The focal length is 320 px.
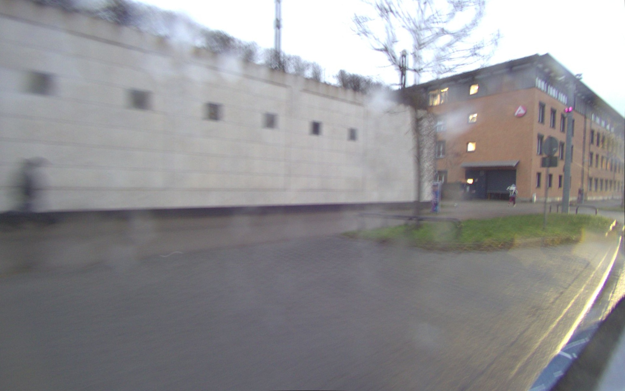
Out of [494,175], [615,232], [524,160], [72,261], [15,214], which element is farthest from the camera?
[494,175]

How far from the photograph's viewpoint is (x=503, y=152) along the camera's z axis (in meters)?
33.9

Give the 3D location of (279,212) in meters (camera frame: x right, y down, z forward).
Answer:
(-1.14, 0.82, 13.01)

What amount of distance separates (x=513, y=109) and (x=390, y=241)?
3319 cm

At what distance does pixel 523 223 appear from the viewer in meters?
11.0

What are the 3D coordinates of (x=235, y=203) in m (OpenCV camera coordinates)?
(-2.75, 0.42, 12.24)

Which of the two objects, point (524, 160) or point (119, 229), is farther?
point (524, 160)

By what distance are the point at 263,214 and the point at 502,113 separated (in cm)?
3218

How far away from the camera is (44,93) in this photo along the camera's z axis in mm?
8722

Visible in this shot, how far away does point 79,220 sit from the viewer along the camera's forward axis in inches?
357

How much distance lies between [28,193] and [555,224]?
15.4 metres

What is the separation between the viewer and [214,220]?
10.1 metres

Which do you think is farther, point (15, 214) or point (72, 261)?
point (72, 261)

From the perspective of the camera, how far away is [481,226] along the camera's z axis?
9.83m

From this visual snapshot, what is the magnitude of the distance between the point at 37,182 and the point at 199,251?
16.6ft

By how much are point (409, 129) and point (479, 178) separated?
21617 millimetres

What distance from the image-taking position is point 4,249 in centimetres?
552

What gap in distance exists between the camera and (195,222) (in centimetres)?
928

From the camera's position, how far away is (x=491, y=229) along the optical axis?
30.7 feet

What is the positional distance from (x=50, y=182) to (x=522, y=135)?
123ft

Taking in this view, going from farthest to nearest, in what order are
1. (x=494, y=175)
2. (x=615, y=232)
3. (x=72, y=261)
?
1. (x=494, y=175)
2. (x=615, y=232)
3. (x=72, y=261)

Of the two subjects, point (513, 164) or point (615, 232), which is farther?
point (513, 164)

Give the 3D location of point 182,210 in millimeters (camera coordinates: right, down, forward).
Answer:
(-4300, 615, 11008)
